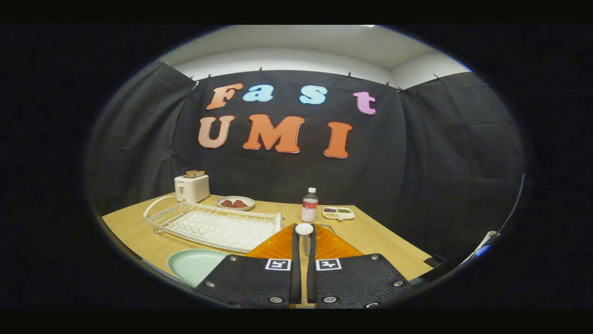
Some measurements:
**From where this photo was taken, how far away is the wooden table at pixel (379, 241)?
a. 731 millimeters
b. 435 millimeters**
b

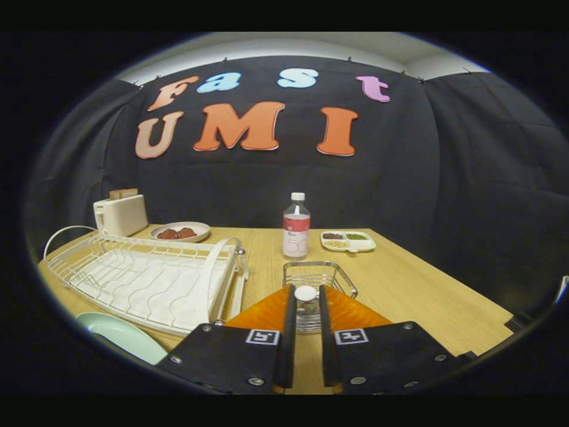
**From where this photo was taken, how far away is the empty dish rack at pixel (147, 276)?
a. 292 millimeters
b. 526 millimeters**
a

